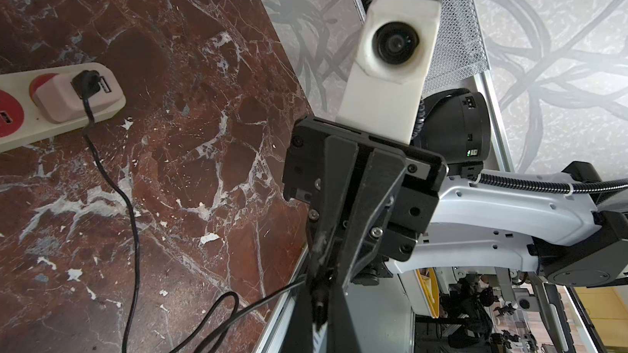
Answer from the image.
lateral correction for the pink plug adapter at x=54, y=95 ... Left
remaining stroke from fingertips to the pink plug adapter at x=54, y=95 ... 0.124 meters
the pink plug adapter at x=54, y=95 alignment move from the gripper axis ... Left: 0.190 meters and up: 0.038 meters
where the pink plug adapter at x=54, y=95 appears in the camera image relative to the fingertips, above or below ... Above
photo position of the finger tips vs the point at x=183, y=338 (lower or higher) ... Higher
